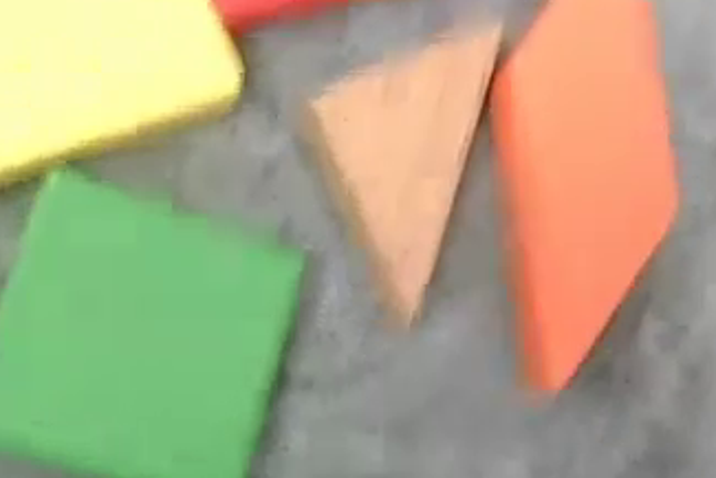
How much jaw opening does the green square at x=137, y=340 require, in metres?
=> 0.035m
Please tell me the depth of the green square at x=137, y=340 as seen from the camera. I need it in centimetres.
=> 12.6cm
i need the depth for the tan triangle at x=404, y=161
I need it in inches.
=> 5.7in
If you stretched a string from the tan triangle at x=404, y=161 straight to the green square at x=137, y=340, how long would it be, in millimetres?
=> 48mm
